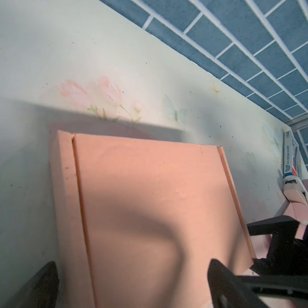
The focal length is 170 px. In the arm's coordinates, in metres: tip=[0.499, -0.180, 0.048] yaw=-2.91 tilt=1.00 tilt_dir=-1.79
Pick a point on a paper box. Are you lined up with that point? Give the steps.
Paper box: at (158, 199)
Going straight down, the gripper lands at: (130, 268)
Error right in the image ≈ 0.015 m
Error up in the image ≈ 0.034 m
Image right, in the arm's axes = (cos(yaw), sin(yaw)) = (cos(-2.91), sin(-2.91)) = (-0.973, -0.230)
Image up, in the arm's axes = (-sin(yaw), cos(yaw)) = (0.230, -0.973)
Move = error right · image right + error up · image up = 0.015 · (-0.973, -0.230) + 0.034 · (0.230, -0.973) = (-0.007, -0.037) m
Target = tip + move = (0.499, -0.180) + (-0.007, -0.037) = (0.492, -0.217) m
Length of the move = √((-0.007)² + (-0.037)²) = 0.038 m
Lined up (within 0.02 m)? 0.038 ≥ 0.02, so no
